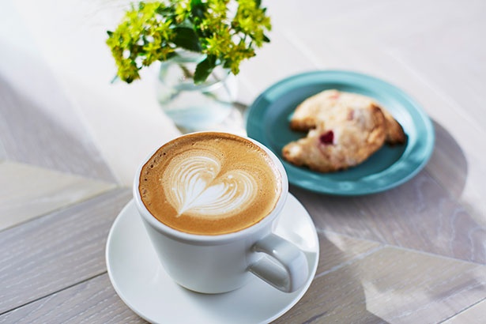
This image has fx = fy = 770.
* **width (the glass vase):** 7.4 cm
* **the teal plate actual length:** 16.8 cm
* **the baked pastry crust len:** 10.3 cm
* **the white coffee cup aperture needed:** 10.7 cm
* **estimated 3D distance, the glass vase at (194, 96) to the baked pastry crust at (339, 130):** 13.5 cm
